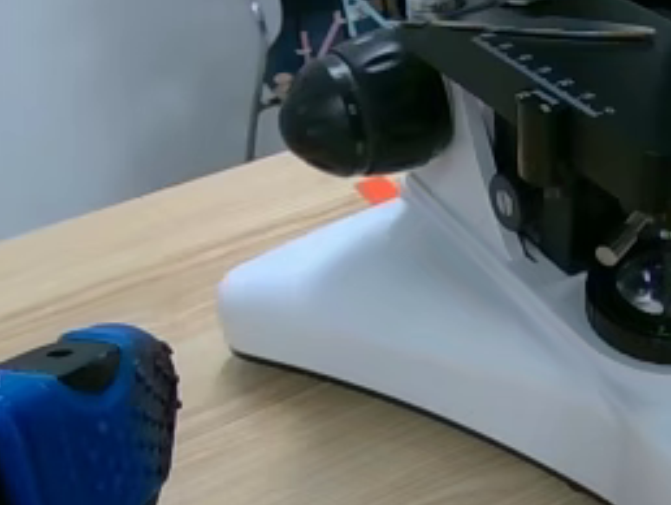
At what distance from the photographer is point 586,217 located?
13.83 inches

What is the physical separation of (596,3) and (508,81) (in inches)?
1.98

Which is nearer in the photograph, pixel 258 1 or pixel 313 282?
pixel 313 282

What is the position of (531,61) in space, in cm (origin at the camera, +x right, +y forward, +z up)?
(5.4, 28.2, 5.2)

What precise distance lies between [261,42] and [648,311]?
1.092 m

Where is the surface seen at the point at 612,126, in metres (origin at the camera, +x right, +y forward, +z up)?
(0.067, 0.246, 0.031)

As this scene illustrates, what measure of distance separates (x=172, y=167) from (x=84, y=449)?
154.2 centimetres

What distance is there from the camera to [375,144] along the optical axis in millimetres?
391

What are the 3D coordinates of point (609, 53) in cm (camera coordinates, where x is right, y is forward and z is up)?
(7.5, 27.9, 5.4)

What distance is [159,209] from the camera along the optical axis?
618mm

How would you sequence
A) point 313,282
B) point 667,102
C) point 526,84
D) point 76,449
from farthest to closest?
point 313,282 > point 526,84 > point 667,102 > point 76,449

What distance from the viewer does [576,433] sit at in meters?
0.359

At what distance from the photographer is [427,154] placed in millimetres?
406

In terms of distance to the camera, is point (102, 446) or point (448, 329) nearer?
point (102, 446)

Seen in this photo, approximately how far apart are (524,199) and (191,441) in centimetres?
18.2

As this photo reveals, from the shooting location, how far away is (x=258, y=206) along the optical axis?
0.603m

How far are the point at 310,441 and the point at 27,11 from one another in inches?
45.14

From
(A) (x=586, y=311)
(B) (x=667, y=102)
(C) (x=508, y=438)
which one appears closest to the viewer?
(B) (x=667, y=102)

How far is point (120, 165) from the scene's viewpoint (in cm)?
158.4

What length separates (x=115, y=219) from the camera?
0.613 meters

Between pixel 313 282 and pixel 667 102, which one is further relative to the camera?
pixel 313 282

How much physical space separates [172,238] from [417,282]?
8.22 inches

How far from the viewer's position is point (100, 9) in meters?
1.487
